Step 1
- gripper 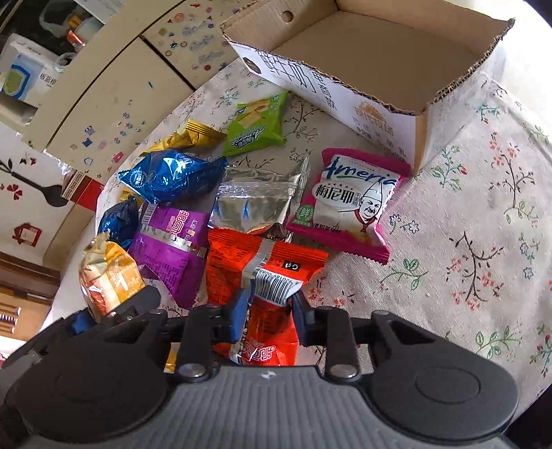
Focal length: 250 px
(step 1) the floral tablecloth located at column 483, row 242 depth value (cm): 13.2
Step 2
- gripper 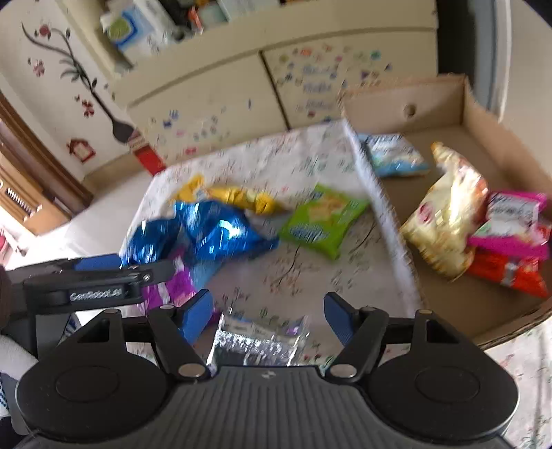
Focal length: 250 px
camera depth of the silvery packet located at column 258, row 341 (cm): 11.6
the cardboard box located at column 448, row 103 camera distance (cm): 25.4
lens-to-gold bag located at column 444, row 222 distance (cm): 15.8
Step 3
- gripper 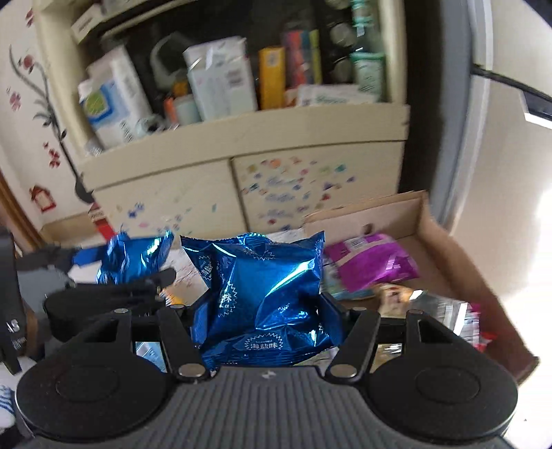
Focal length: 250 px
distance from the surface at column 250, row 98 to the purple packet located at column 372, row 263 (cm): 26.5
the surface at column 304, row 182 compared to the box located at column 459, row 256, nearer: box located at column 459, row 256
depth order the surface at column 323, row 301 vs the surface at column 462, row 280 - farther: surface at column 462, row 280
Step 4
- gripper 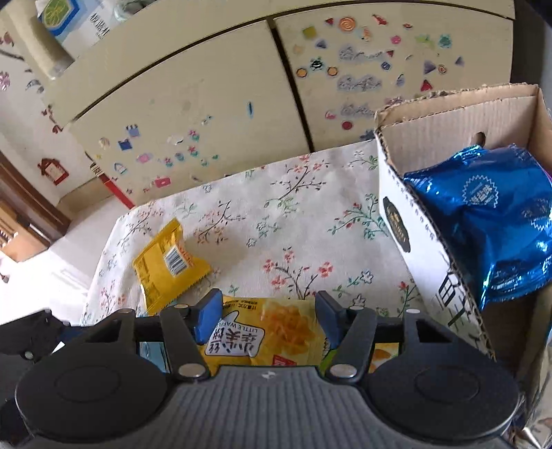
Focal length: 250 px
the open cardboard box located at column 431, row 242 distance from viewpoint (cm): 10.3
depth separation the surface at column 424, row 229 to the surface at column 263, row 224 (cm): 11.6
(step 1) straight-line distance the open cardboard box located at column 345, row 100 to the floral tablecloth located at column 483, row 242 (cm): 14.7
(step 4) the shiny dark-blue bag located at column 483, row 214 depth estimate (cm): 8.2
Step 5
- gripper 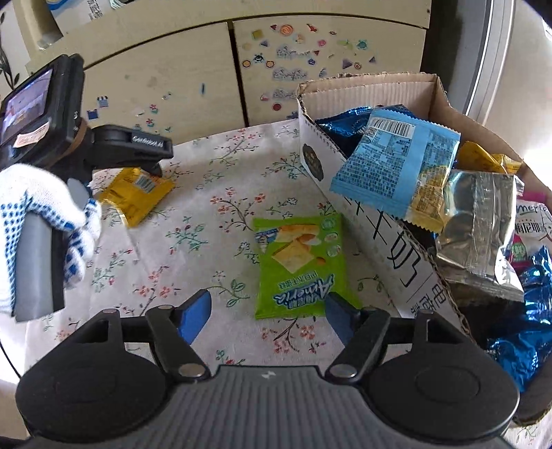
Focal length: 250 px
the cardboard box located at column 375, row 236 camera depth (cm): 16.1
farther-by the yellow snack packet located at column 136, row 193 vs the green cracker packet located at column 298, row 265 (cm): 6.7
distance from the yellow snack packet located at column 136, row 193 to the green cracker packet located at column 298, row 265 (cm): 19.3
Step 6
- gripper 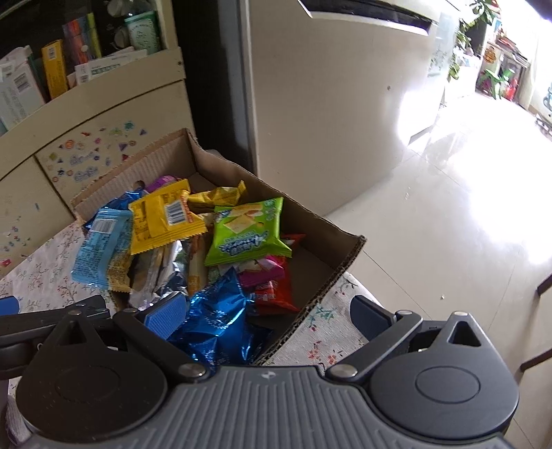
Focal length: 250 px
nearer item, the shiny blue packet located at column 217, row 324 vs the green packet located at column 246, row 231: shiny blue packet
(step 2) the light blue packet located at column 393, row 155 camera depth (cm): 25.0
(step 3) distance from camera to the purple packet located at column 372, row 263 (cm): 28.2
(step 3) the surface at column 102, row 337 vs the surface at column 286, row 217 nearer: surface at column 102, row 337
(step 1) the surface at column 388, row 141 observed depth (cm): 16.4
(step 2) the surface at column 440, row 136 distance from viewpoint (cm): 27.4
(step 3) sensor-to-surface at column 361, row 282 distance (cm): 27.2
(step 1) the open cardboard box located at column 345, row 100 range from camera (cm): 16.5
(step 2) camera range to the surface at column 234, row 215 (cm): 24.1
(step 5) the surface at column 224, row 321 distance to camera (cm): 17.1
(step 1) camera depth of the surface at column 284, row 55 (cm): 28.1
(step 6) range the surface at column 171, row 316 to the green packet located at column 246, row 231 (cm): 12.4
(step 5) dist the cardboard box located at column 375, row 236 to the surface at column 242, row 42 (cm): 25.8
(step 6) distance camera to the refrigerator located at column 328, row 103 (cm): 40.3
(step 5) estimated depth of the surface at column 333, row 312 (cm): 10.9
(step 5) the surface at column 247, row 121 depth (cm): 33.1
